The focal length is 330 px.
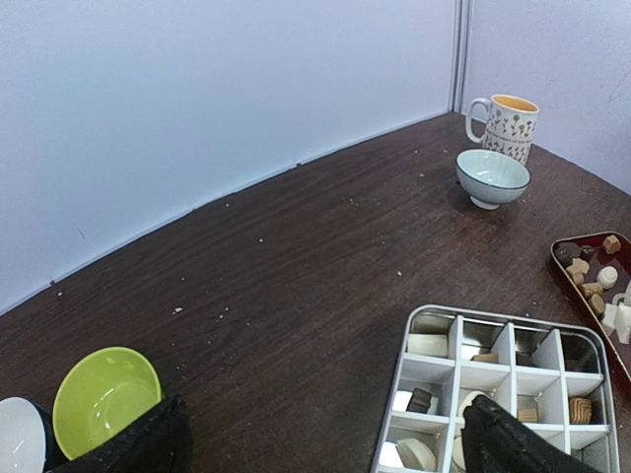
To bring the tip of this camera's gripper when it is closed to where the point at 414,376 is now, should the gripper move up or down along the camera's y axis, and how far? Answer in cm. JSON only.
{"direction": "down", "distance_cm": 5.3}

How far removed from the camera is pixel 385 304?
334 mm

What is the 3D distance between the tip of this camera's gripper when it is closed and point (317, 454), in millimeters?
174

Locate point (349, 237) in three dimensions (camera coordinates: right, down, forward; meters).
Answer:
(0.032, -0.010, 0.415)

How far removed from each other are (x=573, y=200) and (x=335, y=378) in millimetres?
490

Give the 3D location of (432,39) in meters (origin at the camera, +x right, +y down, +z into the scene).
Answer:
(0.249, -0.474, 0.634)

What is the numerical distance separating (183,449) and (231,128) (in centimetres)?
48.3

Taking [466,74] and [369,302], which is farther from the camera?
[466,74]

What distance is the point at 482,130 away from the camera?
2.168 ft

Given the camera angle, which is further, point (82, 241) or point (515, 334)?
point (82, 241)

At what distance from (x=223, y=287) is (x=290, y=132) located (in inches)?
12.40

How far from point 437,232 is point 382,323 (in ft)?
0.532

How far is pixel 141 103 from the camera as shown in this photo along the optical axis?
1.257 ft

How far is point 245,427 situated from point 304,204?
1.039ft

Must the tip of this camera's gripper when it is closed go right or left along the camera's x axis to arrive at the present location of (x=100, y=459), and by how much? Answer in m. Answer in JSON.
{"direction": "left", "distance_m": 0.051}

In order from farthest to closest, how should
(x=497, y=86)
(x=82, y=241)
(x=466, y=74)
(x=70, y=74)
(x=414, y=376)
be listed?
(x=466, y=74) → (x=497, y=86) → (x=82, y=241) → (x=70, y=74) → (x=414, y=376)

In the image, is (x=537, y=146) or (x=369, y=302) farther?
(x=537, y=146)

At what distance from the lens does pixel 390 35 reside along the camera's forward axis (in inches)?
22.28

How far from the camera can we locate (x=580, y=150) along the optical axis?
0.562 metres

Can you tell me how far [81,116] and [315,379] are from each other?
0.433 meters

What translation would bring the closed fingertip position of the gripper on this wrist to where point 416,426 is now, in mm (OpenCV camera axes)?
(65, 75, 112)

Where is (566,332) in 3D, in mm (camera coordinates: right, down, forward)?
(212, 75, 230)

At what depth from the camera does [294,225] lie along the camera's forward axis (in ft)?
1.449

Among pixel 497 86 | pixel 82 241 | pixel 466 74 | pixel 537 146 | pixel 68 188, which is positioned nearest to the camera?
pixel 68 188

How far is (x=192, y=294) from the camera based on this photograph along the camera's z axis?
36.0cm

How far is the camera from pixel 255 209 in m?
0.477

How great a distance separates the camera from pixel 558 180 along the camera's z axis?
1.632ft
